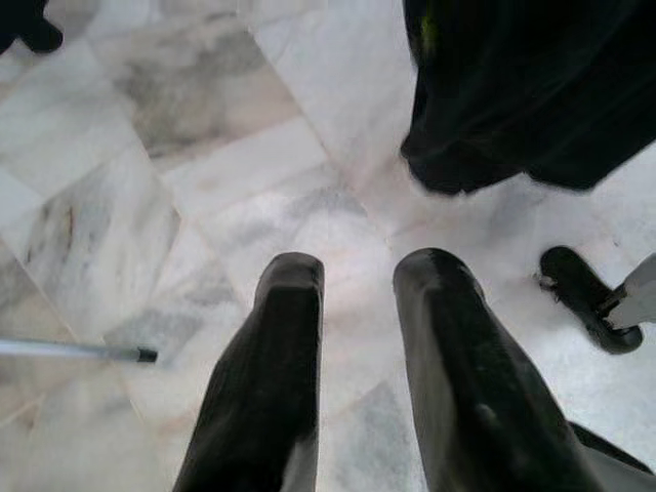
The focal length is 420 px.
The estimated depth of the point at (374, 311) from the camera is 69.4 cm.
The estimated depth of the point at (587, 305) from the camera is 62.6 cm.
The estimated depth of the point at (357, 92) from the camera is 77.9 cm.
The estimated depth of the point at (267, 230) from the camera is 75.0 cm.
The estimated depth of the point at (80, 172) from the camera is 83.6 cm.
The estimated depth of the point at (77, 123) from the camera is 86.1 cm.
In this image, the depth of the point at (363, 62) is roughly 79.1 cm.
